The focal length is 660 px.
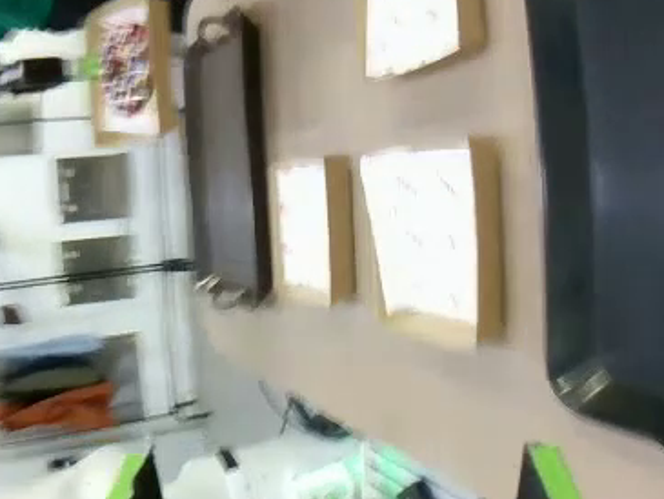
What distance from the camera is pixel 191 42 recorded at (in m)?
1.032

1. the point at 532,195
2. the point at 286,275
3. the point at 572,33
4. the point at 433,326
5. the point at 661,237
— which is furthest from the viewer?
the point at 286,275

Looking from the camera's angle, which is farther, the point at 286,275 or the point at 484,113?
the point at 286,275

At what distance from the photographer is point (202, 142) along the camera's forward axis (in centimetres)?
101.3

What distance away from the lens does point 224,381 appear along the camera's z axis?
3.892m

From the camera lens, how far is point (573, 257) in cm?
37.0

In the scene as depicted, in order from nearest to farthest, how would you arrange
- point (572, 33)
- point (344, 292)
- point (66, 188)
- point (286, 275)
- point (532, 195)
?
point (572, 33) → point (532, 195) → point (344, 292) → point (286, 275) → point (66, 188)

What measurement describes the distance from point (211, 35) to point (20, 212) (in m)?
3.409

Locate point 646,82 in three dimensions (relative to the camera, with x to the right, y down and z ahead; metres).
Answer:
(0.168, -0.091, 0.320)

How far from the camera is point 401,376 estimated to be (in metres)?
0.574

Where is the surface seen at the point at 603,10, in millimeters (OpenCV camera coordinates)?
(154, -137, 338)

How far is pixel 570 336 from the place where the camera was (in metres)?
0.372

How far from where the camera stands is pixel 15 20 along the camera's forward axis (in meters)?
2.478

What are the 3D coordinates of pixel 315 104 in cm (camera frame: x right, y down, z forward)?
(-1.7, -15.0, 67.4)

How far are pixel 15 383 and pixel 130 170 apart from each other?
5.081 ft

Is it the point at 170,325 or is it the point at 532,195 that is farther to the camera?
the point at 170,325

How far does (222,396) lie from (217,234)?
10.232 ft

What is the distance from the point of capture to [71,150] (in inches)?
155.93

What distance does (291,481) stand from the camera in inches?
37.36

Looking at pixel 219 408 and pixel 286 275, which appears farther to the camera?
pixel 219 408

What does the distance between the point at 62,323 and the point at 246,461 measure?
10.980 feet

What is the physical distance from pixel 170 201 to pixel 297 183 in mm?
3677

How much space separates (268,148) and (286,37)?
0.141 meters
